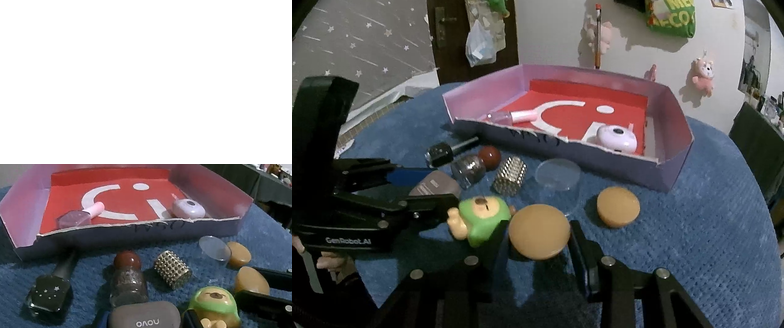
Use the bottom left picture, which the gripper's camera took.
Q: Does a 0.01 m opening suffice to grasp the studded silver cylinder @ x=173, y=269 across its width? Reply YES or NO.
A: NO.
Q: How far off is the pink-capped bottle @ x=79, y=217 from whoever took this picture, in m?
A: 0.190 m.
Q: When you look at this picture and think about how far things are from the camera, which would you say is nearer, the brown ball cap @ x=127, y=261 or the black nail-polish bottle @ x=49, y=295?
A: The black nail-polish bottle.
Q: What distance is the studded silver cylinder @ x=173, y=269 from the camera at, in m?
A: 0.157 m.
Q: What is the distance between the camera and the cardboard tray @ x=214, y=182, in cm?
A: 28.4 cm.
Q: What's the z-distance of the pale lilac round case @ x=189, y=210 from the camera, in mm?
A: 242 mm.
